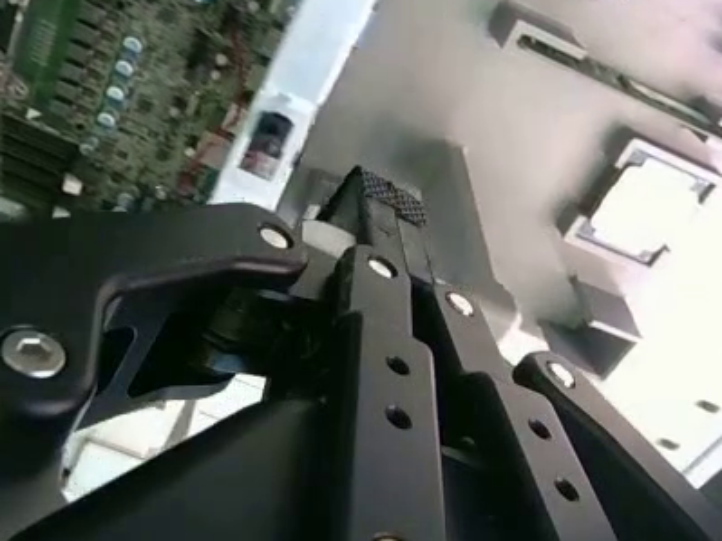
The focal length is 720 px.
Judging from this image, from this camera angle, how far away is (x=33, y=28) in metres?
0.324

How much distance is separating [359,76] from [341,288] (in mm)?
255

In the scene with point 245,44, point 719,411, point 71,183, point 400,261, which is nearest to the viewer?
point 400,261

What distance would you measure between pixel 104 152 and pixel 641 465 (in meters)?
0.317

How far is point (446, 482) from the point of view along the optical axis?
91mm

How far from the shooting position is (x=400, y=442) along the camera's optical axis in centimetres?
8.2

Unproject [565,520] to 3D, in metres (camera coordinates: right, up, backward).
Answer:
(0.023, -0.028, -0.083)

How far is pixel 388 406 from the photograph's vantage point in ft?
0.285

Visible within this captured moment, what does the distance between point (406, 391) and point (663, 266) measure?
0.354 meters

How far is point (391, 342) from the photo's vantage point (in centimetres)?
9.9

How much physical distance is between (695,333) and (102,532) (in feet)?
1.468

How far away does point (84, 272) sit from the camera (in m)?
0.087

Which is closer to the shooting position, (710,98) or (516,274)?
(710,98)

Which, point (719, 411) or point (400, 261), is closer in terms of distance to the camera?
point (400, 261)

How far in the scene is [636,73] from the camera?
0.350 m

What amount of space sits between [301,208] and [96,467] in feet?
0.578

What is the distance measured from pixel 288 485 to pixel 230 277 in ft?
0.119

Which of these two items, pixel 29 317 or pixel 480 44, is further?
pixel 480 44

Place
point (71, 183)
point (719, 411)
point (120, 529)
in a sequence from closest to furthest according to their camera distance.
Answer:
1. point (120, 529)
2. point (71, 183)
3. point (719, 411)

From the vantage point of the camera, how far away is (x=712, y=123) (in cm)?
34.4

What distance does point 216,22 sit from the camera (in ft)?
1.061

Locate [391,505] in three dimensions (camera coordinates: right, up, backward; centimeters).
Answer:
(0.3, -2.3, -7.2)

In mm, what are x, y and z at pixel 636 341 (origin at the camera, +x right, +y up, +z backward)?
(147, -38, -391)
